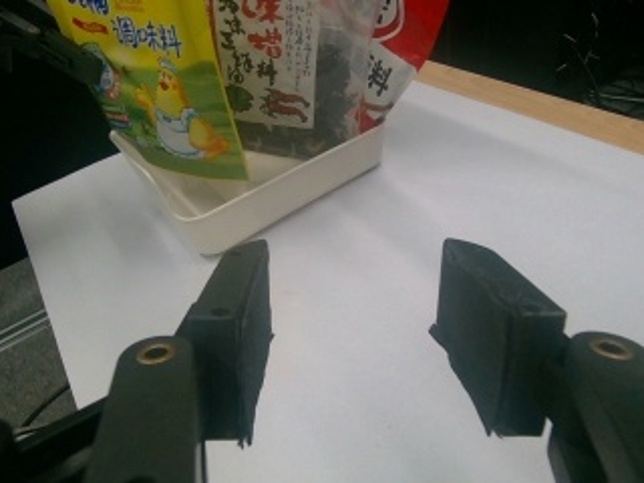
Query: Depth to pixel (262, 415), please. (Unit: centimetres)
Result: approx. 27.2 centimetres
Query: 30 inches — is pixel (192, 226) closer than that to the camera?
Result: yes
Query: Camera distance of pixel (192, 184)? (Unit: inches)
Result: approx. 18.0 inches
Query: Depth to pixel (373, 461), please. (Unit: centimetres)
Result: approx. 24.3 centimetres
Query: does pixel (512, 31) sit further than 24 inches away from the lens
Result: yes
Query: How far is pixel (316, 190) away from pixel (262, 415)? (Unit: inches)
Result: approx. 8.3 inches
